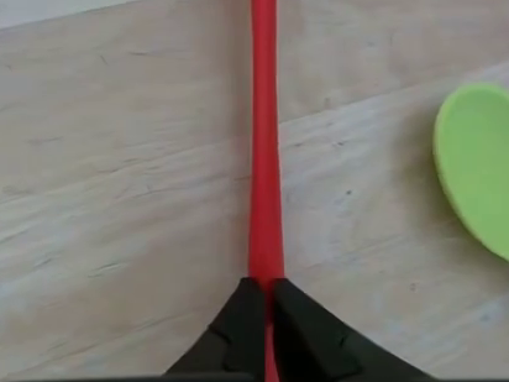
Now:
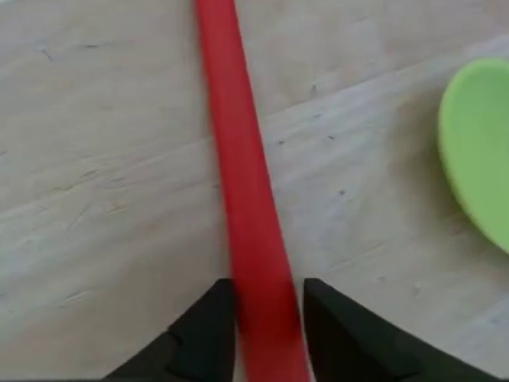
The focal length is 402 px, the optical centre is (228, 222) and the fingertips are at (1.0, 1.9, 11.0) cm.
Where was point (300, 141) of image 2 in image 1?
[313, 145]
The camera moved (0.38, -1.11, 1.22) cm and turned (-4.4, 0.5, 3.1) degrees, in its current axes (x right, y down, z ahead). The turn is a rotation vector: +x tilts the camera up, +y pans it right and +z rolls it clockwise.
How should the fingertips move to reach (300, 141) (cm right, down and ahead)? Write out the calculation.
Match in image 1: (313, 145)
Lens distortion: small
Without the rotation = (313, 145) rotated by (4.4, -0.5, -3.1) degrees = (306, 108)
Shift in y = 108 - 141 = -33 px
Pixels from centre = 108 - 222 = -114 px
Depth = (focal length * move down - pixels from centre * move ahead) / shift = (402 * (-1.11) - (-114) * 1.22) / (-33) = (-446.22 - (-139.08)) / (-33) = -307.14 / (-33) = 9.3 cm
Right of the camera = (x - centre x) * depth / focal length = (300 - 228) * 9.3 / 402 = 1.7 cm
Down from the camera = (y - centre y) * depth / focal length = (141 - 222) * 9.3 / 402 = -1.9 cm
Offset = (right, down, depth) - fingertips = (1.7, -1.9, 9.3) - (1.0, 1.9, 11.0) = (0.7, -3.8, -1.7) cm
Between the fingers? no
